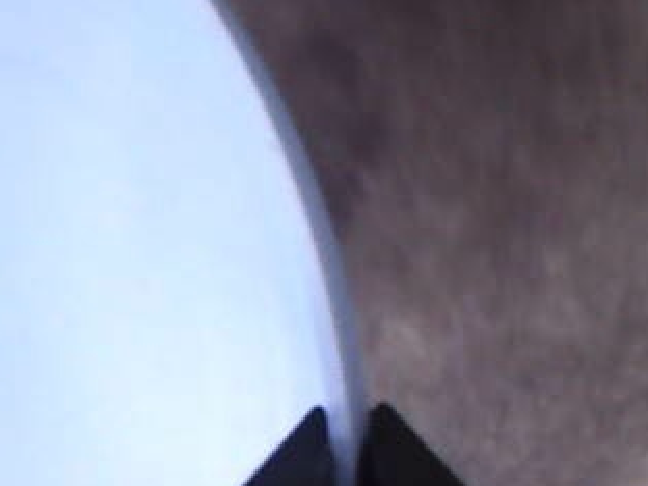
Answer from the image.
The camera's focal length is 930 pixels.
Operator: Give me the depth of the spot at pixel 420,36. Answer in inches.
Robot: Approximately 7.1 inches
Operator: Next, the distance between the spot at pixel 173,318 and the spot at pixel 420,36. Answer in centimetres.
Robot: Approximately 7.5 centimetres
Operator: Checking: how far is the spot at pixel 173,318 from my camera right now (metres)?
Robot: Approximately 0.149 metres
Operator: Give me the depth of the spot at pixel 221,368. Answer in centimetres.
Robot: Approximately 14.4 centimetres
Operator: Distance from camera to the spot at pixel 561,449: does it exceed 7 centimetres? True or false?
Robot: True
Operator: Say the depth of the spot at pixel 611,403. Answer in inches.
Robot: Approximately 6.7 inches
